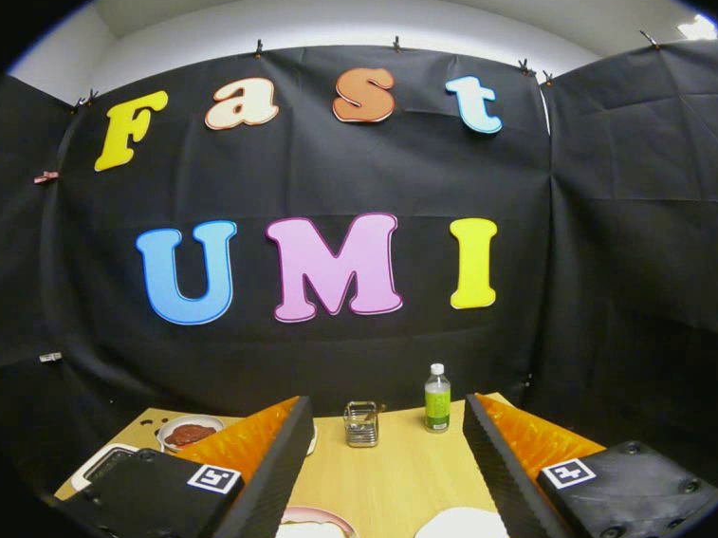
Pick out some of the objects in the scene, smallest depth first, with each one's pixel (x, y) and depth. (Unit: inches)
1. brown meat: [181, 435], 22.5 in
2. plastic bottle: [437, 388], 26.4 in
3. blue letter: [156, 247], 28.8 in
4. yellow letter: [248, 101], 30.3 in
5. brown letter: [363, 94], 32.8 in
6. pink letter: [364, 253], 33.9 in
7. blue letter: [470, 95], 35.5 in
8. yellow letter: [473, 235], 36.7 in

